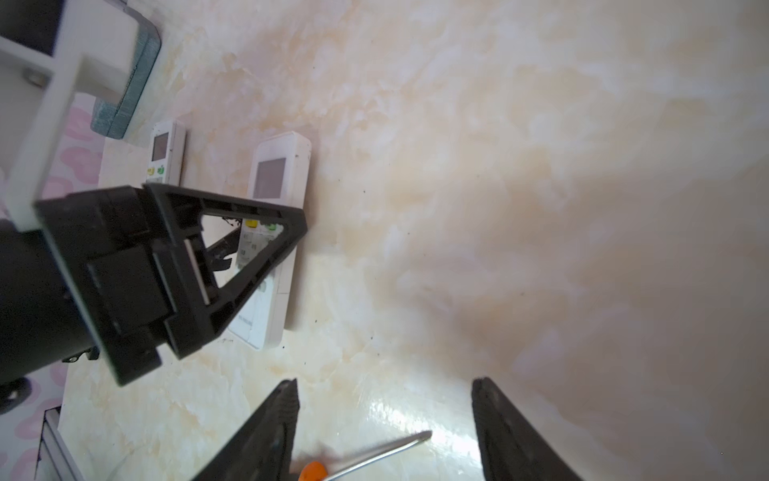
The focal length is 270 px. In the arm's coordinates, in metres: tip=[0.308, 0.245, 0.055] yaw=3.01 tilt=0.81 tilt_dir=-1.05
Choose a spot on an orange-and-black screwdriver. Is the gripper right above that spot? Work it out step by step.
Orange-and-black screwdriver: pixel (375, 454)
Spot straight below the gripper: (428, 362)
Error right in the picture ≈ -0.033 m
Error up in the picture ≈ -0.048 m
Picture right, in the arm's axes = (cos(yaw), sin(yaw)) = (cos(3.01), sin(3.01)) = (-0.991, 0.131)
Picture up, in the arm's axes = (-sin(yaw), cos(yaw)) = (-0.131, -0.991)
Move = error right × picture right + error up × picture up = -0.033 × (-0.991, 0.131) + (-0.048) × (-0.131, -0.991) = (0.039, 0.043) m
New position = tip + move = (0.308, 0.245) + (0.039, 0.043) = (0.347, 0.288) m
Distance to move = √(0.039² + 0.043²) = 0.058 m
Lined up (within 0.02 m)? 0.058 ≥ 0.02, so no
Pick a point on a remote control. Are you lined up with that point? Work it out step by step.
Remote control: pixel (276, 174)
Spot straight below the gripper: (428, 362)
Error right in the picture ≈ -0.092 m
Error up in the picture ≈ 0.103 m
Picture right, in the arm's axes = (cos(yaw), sin(yaw)) = (cos(3.01), sin(3.01)) = (-0.991, 0.131)
Picture up, in the arm's axes = (-sin(yaw), cos(yaw)) = (-0.131, -0.991)
Move = error right × picture right + error up × picture up = -0.092 × (-0.991, 0.131) + 0.103 × (-0.131, -0.991) = (0.078, -0.114) m
New position = tip + move = (0.308, 0.245) + (0.078, -0.114) = (0.386, 0.131) m
Distance to move = √(0.078² + (-0.114)²) = 0.138 m
Lined up (within 0.02 m)? 0.138 ≥ 0.02, so no
